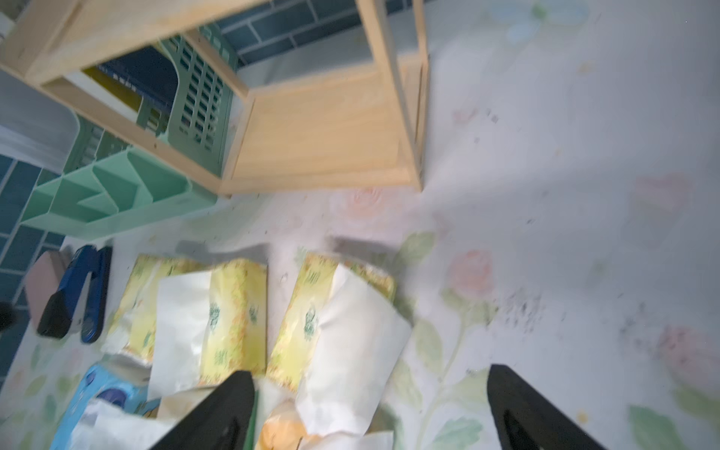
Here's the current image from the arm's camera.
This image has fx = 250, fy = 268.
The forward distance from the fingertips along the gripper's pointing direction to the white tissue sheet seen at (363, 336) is 101 millimetres.
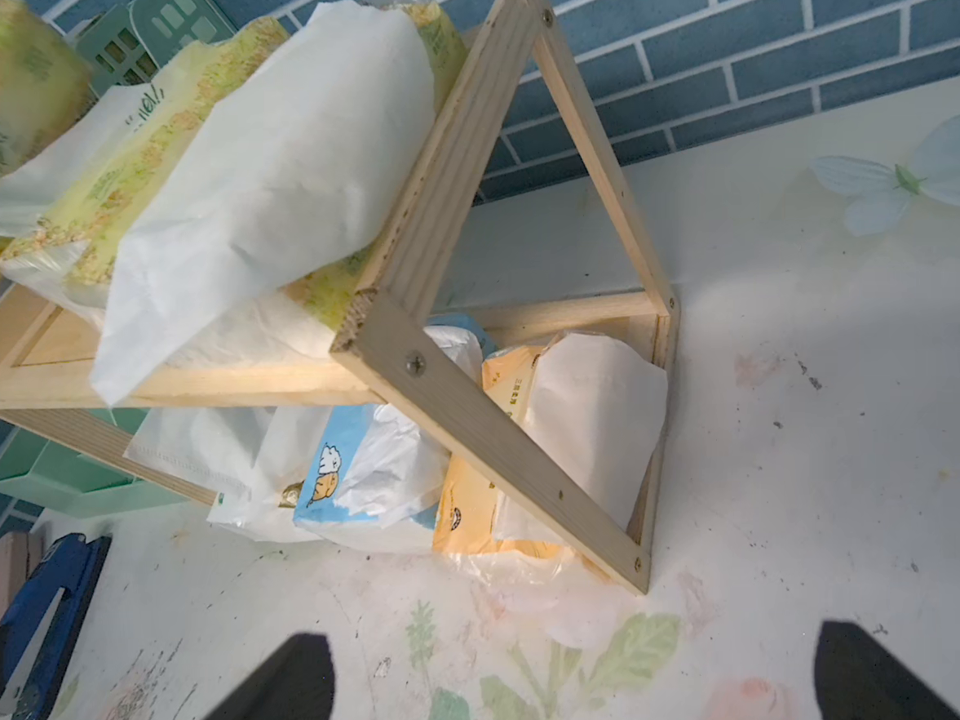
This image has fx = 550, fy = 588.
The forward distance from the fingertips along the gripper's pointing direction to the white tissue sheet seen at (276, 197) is 73 millimetres.
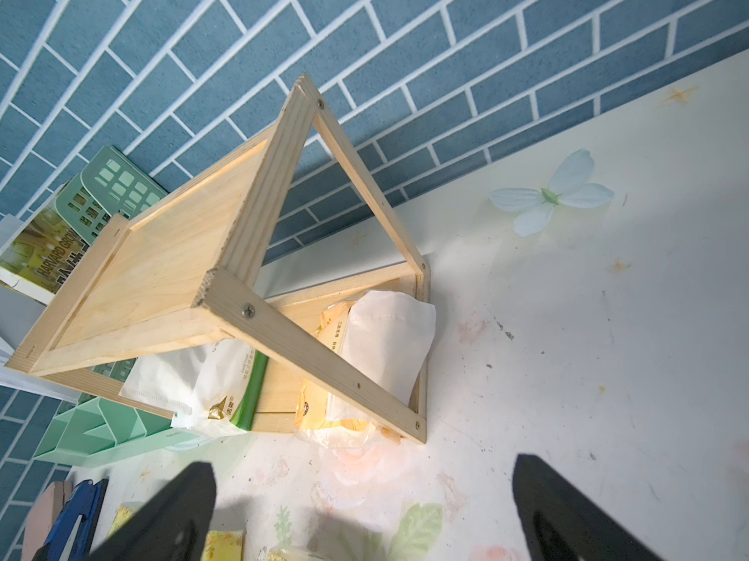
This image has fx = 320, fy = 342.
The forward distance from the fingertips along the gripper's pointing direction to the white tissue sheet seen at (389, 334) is 178 millimetres.
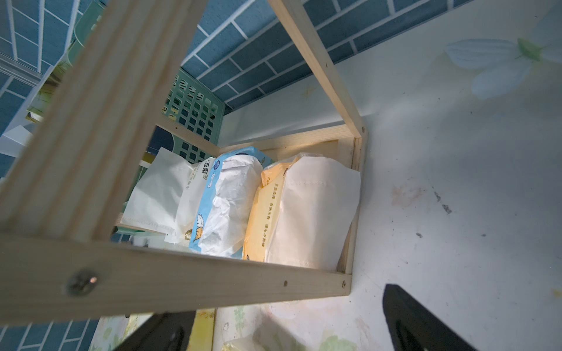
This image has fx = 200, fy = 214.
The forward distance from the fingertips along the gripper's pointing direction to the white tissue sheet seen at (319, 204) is 97 millimetres.
